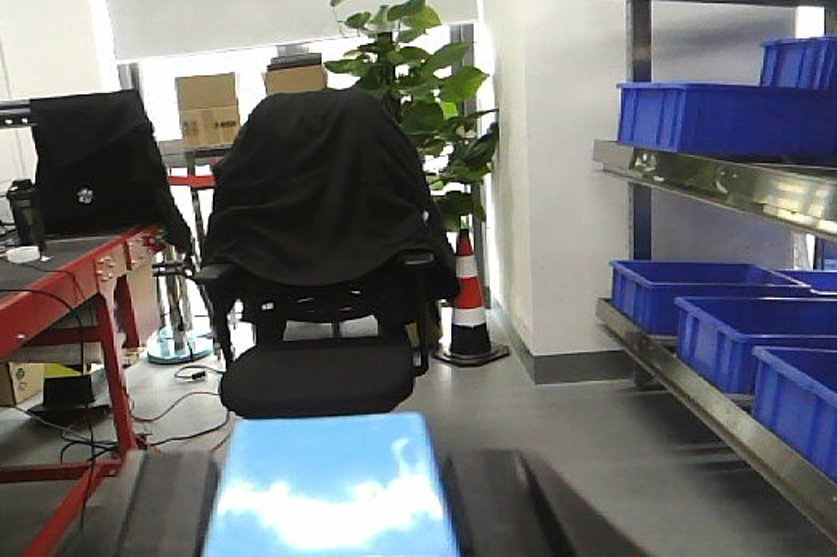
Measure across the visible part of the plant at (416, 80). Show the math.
Physical size ≈ 78.4 cm
Edges: (363, 11), (488, 172)
Size in the image = √((488 − 363)² + (172 − 11)²) = 204 px
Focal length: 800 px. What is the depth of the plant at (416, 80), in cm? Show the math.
Distance = focal length × physical size ÷ size in the image = 800 × 78.4 ÷ 204 = 307.5 cm
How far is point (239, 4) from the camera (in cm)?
332.6
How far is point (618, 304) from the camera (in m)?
2.443
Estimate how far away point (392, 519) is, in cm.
8.8
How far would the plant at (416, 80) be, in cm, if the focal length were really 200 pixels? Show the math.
Distance = focal length × physical size ÷ size in the image = 200 × 78.4 ÷ 204 = 76.9 cm
